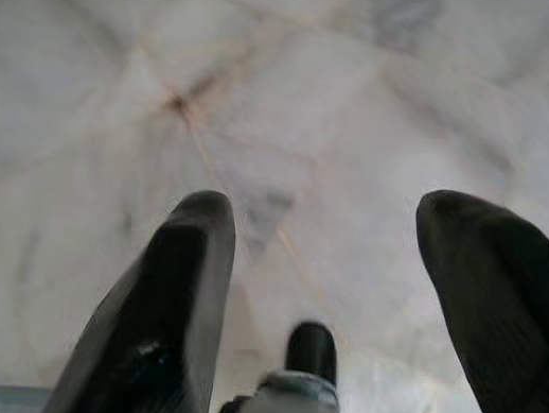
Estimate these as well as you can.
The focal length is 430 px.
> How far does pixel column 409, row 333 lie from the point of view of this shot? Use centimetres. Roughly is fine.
63 cm
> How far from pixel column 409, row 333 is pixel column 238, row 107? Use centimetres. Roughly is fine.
45 cm
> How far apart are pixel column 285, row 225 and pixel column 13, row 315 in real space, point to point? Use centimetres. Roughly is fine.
49 cm
